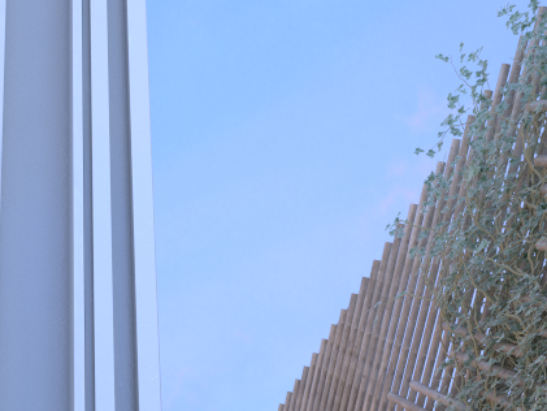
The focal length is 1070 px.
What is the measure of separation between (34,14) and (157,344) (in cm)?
51

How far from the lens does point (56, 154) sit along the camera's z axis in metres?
1.25

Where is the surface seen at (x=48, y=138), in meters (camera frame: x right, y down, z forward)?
(-0.24, -0.07, 1.26)

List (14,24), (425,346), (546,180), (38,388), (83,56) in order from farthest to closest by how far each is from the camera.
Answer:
(425,346) > (546,180) > (14,24) > (83,56) > (38,388)

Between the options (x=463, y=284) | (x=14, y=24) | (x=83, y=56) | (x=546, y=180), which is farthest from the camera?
(x=463, y=284)

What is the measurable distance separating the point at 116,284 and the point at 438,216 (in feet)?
11.2

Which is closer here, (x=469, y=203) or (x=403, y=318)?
(x=469, y=203)

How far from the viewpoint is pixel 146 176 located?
3.81ft

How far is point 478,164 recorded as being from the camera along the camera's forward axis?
3.84 metres

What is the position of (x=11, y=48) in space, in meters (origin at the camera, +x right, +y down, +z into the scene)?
(-0.29, -0.16, 1.34)

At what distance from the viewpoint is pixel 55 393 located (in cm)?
104

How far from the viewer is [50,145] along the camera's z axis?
4.12ft

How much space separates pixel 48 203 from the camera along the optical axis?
120cm

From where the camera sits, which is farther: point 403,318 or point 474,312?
point 403,318

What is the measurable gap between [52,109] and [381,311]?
11.5ft

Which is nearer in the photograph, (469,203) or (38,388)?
(38,388)

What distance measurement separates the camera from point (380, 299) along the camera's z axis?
4.71m

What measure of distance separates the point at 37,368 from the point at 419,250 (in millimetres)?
3516

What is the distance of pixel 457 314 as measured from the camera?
13.1 ft

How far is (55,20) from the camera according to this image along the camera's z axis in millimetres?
1385

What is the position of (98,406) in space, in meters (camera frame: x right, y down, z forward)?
(-0.16, 0.17, 0.96)

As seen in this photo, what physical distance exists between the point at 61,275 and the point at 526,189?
2.74 metres

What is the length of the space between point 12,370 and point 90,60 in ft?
1.18
